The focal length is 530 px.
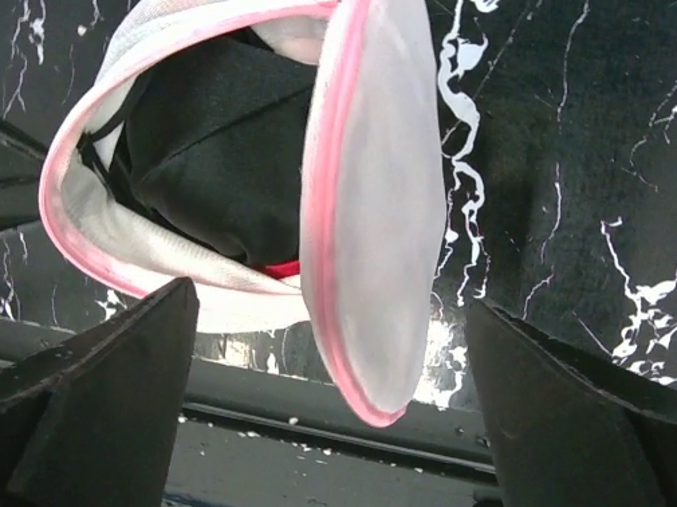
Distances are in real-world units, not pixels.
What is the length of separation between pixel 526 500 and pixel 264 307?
178 mm

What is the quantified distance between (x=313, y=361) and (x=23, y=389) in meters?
0.256

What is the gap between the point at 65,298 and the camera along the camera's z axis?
1.152 feet

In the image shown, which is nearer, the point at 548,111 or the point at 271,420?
the point at 548,111

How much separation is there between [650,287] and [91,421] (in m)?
0.287

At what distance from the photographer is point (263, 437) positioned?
33.8 centimetres

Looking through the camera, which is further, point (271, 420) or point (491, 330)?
point (271, 420)

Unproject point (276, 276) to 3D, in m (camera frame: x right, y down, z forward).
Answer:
(-0.031, 0.012, 0.261)

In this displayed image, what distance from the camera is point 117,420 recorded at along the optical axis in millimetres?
92

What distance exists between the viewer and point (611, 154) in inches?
10.80

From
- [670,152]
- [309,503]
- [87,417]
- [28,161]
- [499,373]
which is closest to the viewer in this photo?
[87,417]

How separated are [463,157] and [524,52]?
0.062 metres

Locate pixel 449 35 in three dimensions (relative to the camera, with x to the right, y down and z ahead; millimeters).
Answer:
(60, -117, 279)

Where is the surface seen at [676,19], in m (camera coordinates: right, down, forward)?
(0.169, -0.117, 0.259)

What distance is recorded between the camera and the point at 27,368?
3.46 inches

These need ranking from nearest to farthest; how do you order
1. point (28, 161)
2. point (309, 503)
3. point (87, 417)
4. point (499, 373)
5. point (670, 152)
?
point (87, 417) → point (499, 373) → point (28, 161) → point (670, 152) → point (309, 503)

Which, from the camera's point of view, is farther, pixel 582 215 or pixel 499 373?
pixel 582 215

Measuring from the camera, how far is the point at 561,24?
268 millimetres

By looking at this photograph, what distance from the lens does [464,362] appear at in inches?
12.12

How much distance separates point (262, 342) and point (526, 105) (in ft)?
0.677

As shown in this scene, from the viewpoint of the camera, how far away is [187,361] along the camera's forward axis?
0.456 ft

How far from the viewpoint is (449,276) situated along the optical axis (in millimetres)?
301

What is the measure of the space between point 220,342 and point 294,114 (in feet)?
0.529
